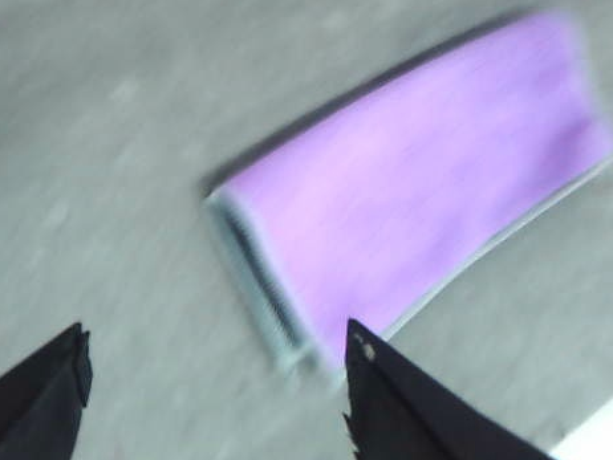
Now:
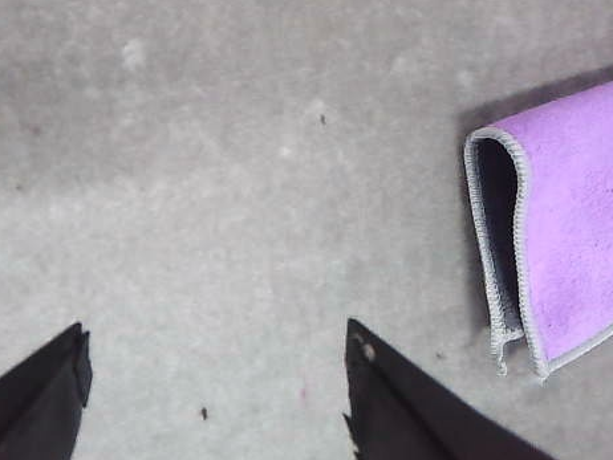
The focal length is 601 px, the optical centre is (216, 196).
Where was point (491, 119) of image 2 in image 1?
[226, 179]
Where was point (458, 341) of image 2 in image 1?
[255, 371]
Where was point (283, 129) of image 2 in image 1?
[28, 244]
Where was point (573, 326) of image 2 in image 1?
hidden
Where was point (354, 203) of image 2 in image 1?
[117, 286]
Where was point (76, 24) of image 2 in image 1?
out of view
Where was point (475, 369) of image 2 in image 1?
[277, 392]
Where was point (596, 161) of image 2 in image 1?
[331, 186]
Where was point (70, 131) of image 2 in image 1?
out of view
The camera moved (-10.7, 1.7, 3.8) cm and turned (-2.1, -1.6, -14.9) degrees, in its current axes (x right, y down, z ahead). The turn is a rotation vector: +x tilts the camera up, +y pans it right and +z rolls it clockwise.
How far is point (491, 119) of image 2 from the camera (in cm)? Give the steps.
Same point in image 1: (226, 179)
Lens distortion: small
Corrected for the turn = (226, 179) rotated by (2.1, 1.6, 14.9) degrees = (250, 162)
Disparity in x = 250 - 491 = -241 px
Pixels from centre = 250 - 216 = 34 px
Depth = (focal length * move right - pixels from centre * move ahead) / disparity = (601 * (-10.7) - 34 * 3.8) / (-241) = (-6430.7 - 129.2) / (-241) = -6559.9 / (-241) = 27.2 cm
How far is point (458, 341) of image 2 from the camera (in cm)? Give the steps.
Same point in image 1: (255, 371)
Lens distortion: small
Corrected for the turn = (255, 371) rotated by (2.1, 1.6, 14.9) degrees = (228, 354)
Disparity in x = 228 - 458 = -230 px
Pixels from centre = 228 - 216 = 12 px
Depth = (focal length * move right - pixels from centre * move ahead) / disparity = (601 * (-10.7) - 12 * 3.8) / (-230) = (-6430.7 - 45.6) / (-230) = -6476.3 / (-230) = 28.2 cm
